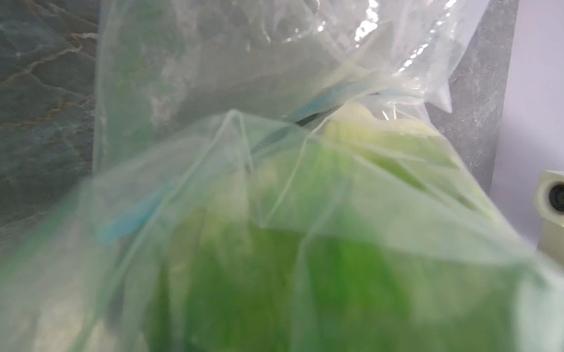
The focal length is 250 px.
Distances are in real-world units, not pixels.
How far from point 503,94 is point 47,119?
0.602m

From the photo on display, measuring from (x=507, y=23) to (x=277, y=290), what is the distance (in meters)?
0.541

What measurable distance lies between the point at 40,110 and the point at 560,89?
67.0cm

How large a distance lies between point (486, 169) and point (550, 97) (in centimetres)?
16.1

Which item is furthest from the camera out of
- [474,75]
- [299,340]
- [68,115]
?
[474,75]

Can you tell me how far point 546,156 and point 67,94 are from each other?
0.662 m

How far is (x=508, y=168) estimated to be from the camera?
1.566 ft

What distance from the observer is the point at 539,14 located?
15.88 inches

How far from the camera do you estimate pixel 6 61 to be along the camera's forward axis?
0.296ft

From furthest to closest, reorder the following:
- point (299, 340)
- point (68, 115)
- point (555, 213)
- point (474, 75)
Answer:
1. point (474, 75)
2. point (555, 213)
3. point (68, 115)
4. point (299, 340)

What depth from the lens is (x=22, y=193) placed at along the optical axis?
0.101 m

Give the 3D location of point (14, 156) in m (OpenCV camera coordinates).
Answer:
(-0.100, -0.007, 0.097)

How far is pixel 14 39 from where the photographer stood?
0.090m

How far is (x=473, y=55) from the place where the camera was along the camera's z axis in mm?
322

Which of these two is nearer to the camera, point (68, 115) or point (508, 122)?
point (68, 115)

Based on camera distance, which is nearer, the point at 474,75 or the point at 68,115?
the point at 68,115

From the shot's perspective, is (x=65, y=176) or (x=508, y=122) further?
(x=508, y=122)

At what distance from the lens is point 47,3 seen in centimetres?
9.2

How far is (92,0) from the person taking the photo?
3.86 inches

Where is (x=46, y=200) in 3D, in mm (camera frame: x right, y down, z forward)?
(-95, 9, 106)

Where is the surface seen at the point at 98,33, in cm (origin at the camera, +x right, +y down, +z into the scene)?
(-7.5, -5.5, 10.2)

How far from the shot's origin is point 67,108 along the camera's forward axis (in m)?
0.102
